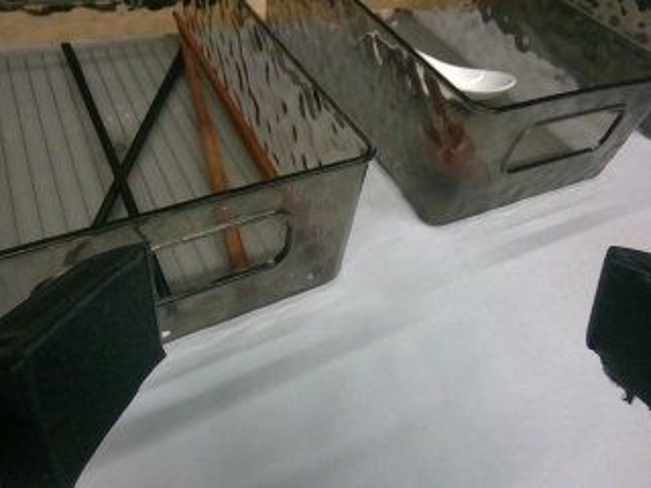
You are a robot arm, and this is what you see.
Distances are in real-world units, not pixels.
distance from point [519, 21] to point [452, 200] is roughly 7 inches
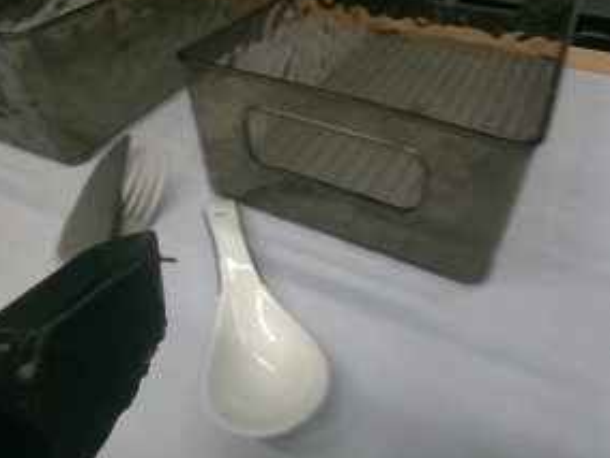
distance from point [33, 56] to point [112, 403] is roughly 9 inches
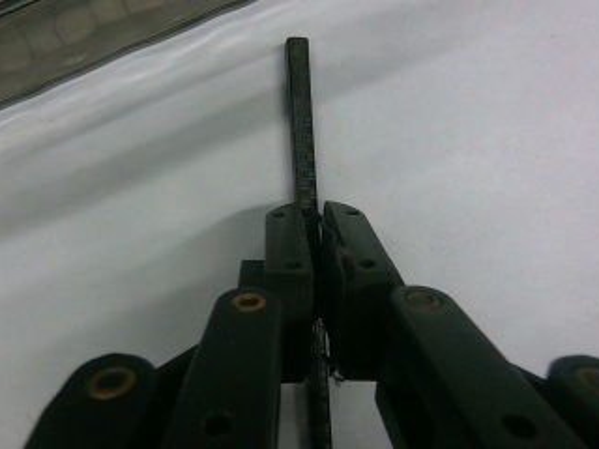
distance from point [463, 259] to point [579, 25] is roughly 3 inches
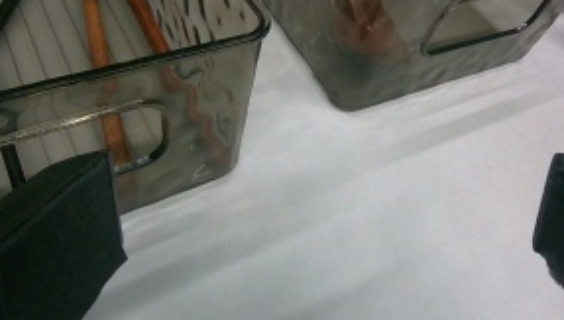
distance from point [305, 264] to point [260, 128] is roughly 3 inches
